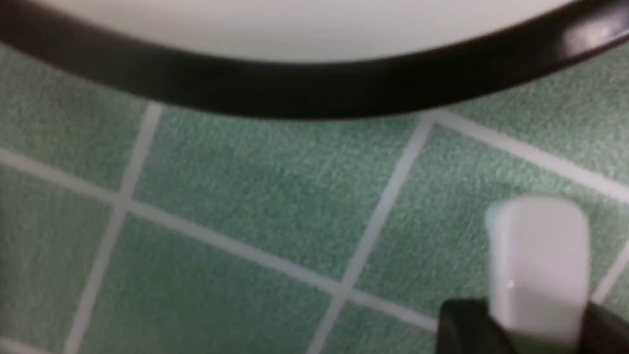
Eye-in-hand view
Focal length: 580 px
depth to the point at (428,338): 11.9 centimetres
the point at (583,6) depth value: 8.0 centimetres
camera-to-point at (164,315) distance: 11.9 centimetres
